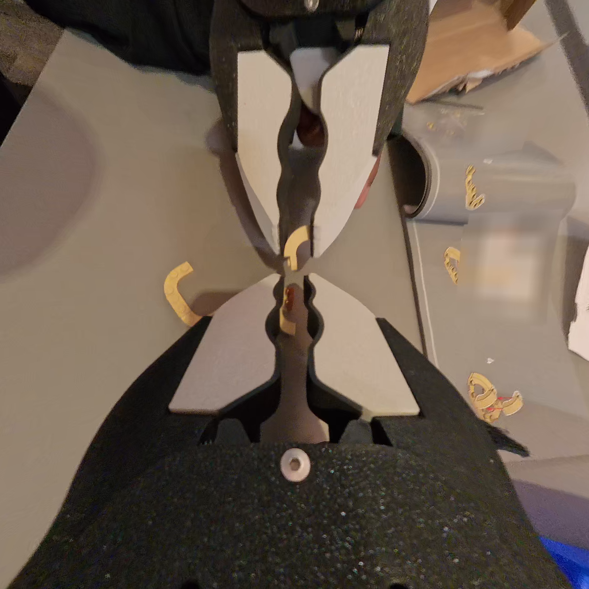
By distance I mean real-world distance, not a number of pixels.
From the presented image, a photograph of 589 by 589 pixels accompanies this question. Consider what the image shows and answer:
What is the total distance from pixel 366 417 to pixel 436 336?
0.490ft

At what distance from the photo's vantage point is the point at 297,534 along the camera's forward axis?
41 mm

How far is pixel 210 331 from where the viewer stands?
0.287ft

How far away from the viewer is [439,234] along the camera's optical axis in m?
0.210

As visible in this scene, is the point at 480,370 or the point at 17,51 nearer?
the point at 480,370

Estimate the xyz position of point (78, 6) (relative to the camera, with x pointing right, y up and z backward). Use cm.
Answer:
(-16.8, 22.5, -19.3)

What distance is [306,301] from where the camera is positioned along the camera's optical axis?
12.4cm

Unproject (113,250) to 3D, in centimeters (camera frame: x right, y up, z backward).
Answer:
(-12.2, 3.0, -16.7)

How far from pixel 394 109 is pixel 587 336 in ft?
0.820

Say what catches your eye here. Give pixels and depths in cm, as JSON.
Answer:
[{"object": "cardboard box", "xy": [471, 48], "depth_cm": 30.1}]

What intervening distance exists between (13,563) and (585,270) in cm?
42.6

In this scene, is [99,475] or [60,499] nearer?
[99,475]

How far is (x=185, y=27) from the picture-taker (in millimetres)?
188

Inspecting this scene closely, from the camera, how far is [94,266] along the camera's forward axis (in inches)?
6.37

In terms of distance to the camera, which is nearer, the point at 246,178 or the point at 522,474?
the point at 246,178

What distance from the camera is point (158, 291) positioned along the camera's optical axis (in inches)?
6.46

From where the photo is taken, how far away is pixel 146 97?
0.678 feet

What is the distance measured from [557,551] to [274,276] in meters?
0.202
